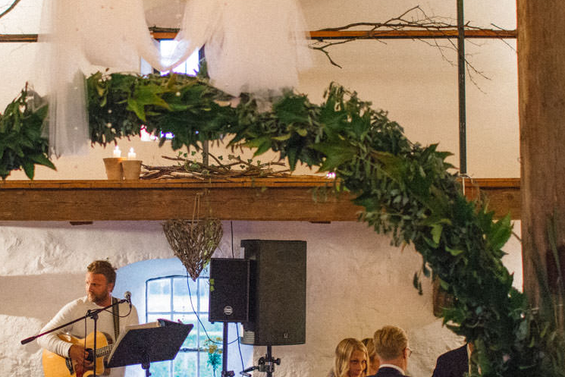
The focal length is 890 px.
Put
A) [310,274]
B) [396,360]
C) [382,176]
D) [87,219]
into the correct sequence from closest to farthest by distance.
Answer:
[382,176], [396,360], [87,219], [310,274]

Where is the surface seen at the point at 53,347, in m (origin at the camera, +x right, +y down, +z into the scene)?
(-1.44, 1.00, 5.45)

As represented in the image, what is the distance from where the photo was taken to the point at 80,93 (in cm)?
326

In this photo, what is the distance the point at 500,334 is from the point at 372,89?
13.1 ft

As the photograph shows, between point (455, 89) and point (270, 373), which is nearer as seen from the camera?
point (270, 373)

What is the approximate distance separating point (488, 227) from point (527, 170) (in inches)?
17.1

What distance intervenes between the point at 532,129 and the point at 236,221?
324 centimetres

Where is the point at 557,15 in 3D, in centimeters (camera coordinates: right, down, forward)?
(113, -71, 384)

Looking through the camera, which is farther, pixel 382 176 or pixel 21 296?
pixel 21 296

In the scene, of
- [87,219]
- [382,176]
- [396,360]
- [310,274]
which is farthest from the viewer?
[310,274]

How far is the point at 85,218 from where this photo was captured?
18.4 feet

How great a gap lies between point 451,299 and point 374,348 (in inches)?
53.8

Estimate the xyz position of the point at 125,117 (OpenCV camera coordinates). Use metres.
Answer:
(-0.62, -0.28, 3.47)

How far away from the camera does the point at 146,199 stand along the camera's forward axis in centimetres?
563

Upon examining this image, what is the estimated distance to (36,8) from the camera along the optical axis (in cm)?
702

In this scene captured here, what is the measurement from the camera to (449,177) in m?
3.52

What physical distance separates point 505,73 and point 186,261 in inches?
122

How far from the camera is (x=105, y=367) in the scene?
211 inches

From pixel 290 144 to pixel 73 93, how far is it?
2.82ft

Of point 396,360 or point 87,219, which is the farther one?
point 87,219

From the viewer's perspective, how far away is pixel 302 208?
5.78 metres

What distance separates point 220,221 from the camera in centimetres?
606

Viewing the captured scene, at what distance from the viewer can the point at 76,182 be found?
5538 mm
